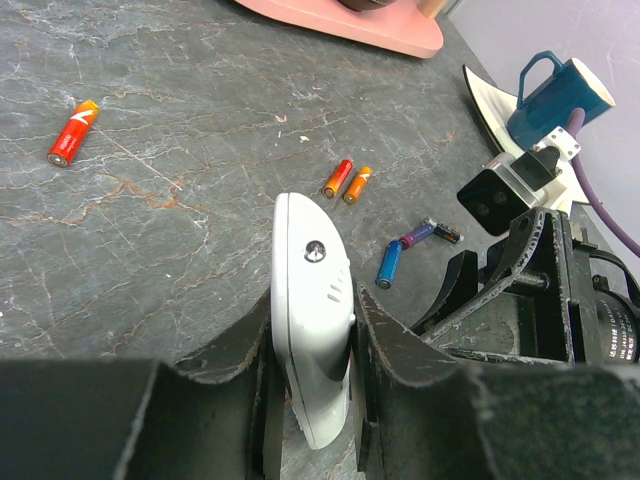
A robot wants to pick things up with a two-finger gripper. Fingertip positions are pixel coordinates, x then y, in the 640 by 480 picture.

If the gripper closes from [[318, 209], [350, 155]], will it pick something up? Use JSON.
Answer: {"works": true}

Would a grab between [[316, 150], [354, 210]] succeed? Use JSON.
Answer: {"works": false, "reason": "blocked"}

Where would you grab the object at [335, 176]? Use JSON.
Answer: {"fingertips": [[314, 206], [354, 158]]}

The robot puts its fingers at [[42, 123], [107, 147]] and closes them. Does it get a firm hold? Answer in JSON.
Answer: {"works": true}

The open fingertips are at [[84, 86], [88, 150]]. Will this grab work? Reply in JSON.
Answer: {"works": false, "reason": "finger_hits_object"}

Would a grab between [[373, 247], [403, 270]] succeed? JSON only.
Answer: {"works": true}

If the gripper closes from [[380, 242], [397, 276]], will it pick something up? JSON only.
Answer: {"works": false, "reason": "slips"}

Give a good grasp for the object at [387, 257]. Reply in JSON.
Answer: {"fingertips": [[363, 245], [409, 285]]}

